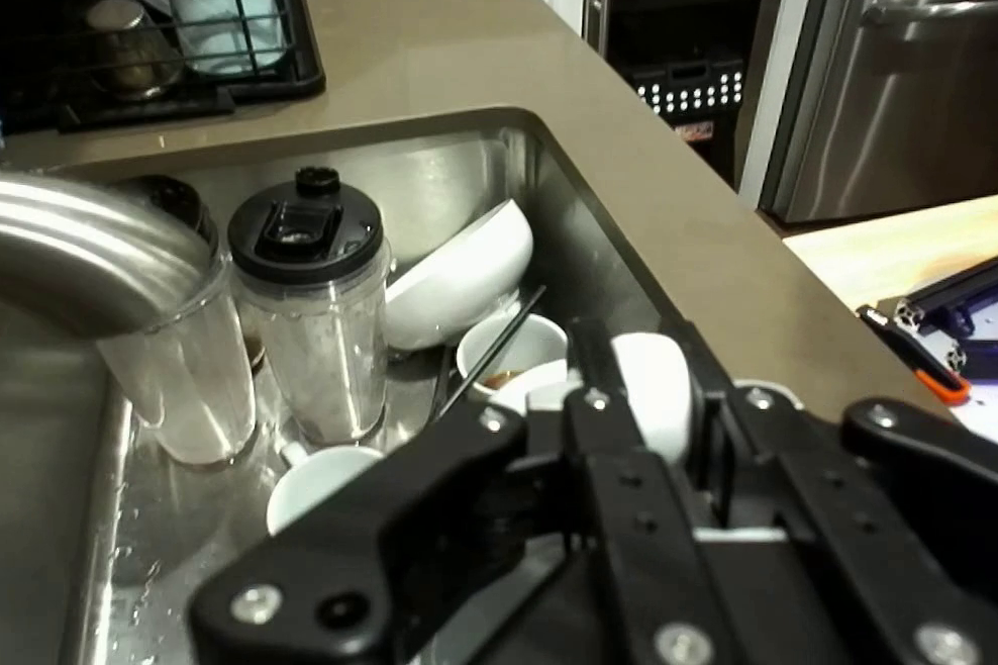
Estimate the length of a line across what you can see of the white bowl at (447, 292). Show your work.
Real size ≈ 6.7 cm
Opposite edges: (434, 250), (485, 317)
Size in pixels = √((485 − 434)² + (317 − 250)²) = 84 px
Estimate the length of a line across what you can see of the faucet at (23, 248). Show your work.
Real size ≈ 3.5 cm
Opposite edges: (10, 302), (42, 177)
Size in pixels = √((42 − 10)² + (302 − 177)²) = 129 px
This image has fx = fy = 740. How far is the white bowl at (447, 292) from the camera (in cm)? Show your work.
Depth = focal length × real size / size in pixels = 740 × 6.7 / 84 = 59.0 cm
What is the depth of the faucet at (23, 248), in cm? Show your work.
Depth = focal length × real size / size in pixels = 740 × 3.5 / 129 = 20.1 cm
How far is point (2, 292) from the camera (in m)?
0.199
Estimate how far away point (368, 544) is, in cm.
9.2
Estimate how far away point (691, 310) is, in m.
0.424
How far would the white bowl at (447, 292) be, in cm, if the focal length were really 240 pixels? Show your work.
Depth = focal length × real size / size in pixels = 240 × 6.7 / 84 = 19.1 cm
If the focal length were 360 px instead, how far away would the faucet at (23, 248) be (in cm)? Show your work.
Depth = focal length × real size / size in pixels = 360 × 3.5 / 129 = 9.8 cm
